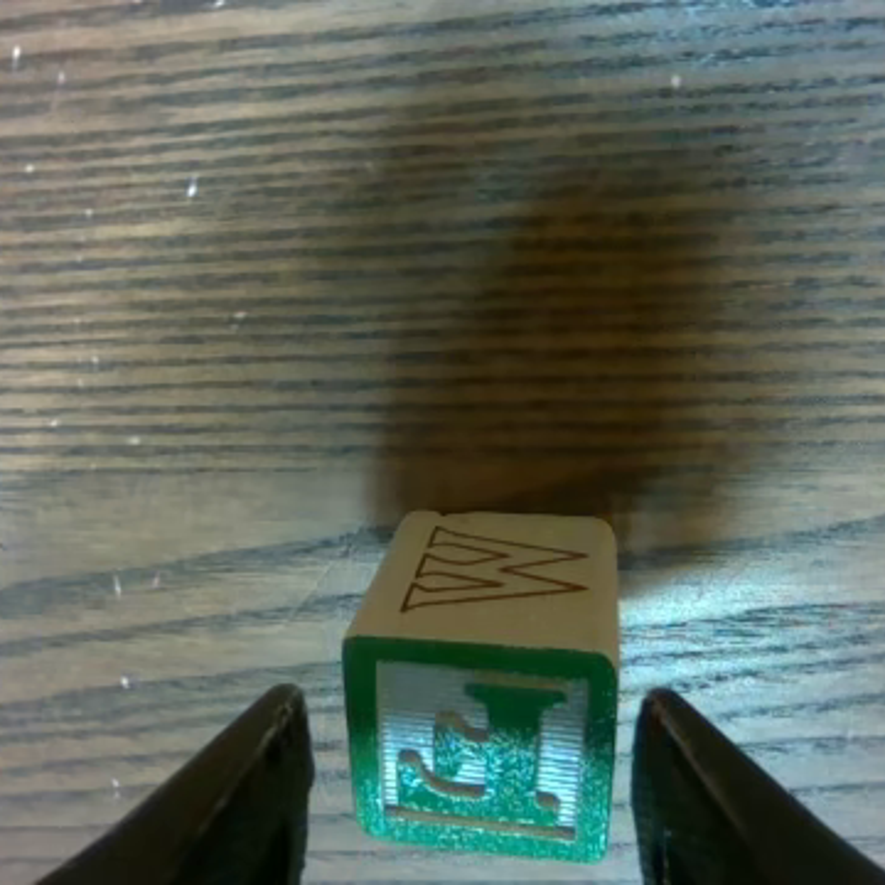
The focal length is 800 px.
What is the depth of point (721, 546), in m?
0.108
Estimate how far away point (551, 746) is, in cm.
8.4
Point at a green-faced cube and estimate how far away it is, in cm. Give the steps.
Position in the image: (483, 630)
Edges: (346, 680), (616, 690)
Size in pixels = √((616 - 346)² + (690 - 680)²) = 270 px
Actual size ≈ 2.9 cm
Distance from the camera = focal length × actual size / size in pixels = 800 × 2.9 / 270 = 8.6 cm
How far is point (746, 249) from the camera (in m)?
0.094
